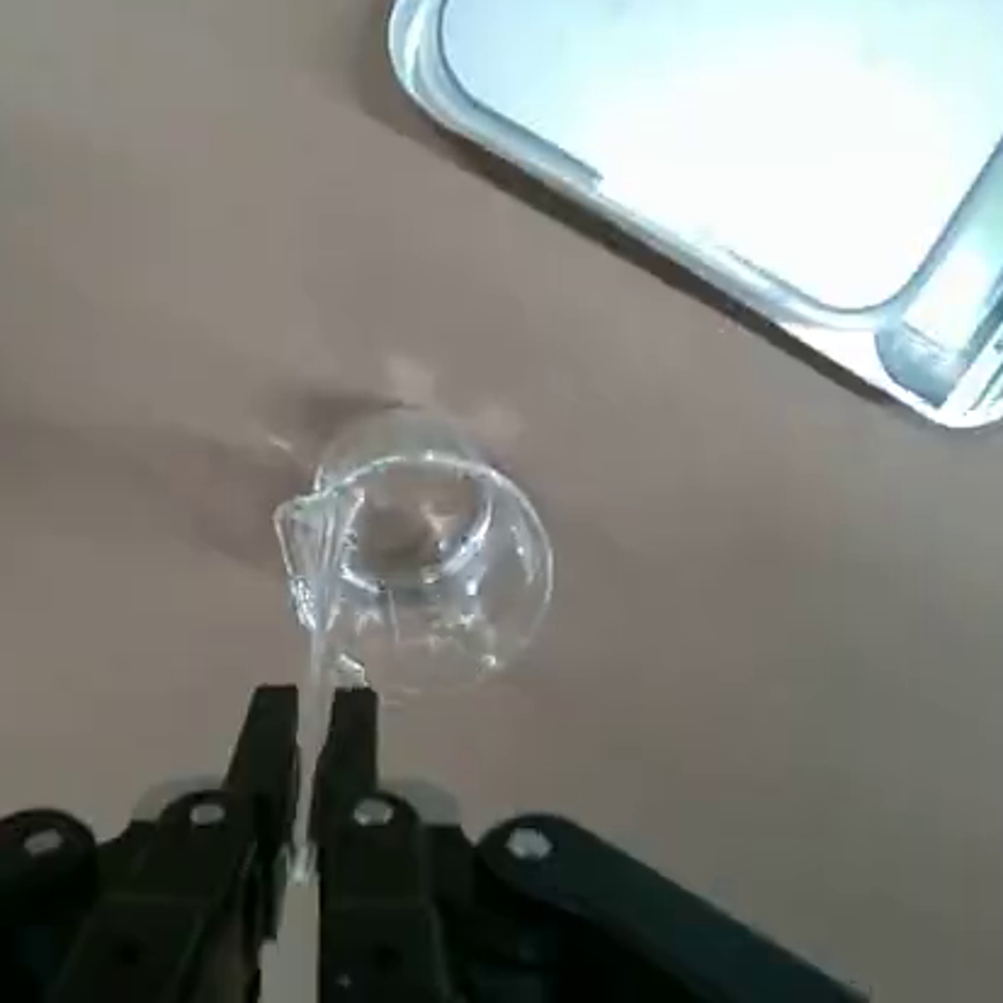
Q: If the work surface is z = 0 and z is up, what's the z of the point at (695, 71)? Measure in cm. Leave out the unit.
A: 3.5
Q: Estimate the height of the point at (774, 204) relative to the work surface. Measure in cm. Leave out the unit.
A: 3.5
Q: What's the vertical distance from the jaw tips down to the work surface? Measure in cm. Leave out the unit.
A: 13.1
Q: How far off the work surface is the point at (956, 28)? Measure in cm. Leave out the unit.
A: 3.6
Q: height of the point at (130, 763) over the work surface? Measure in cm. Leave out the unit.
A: 0.0
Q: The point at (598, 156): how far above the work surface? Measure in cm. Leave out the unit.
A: 3.5
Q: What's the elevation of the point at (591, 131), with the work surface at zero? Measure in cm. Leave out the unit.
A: 3.5
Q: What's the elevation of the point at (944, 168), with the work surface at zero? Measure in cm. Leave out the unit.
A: 3.5
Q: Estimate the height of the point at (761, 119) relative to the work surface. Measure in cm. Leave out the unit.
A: 3.5
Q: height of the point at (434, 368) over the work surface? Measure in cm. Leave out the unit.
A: 0.0
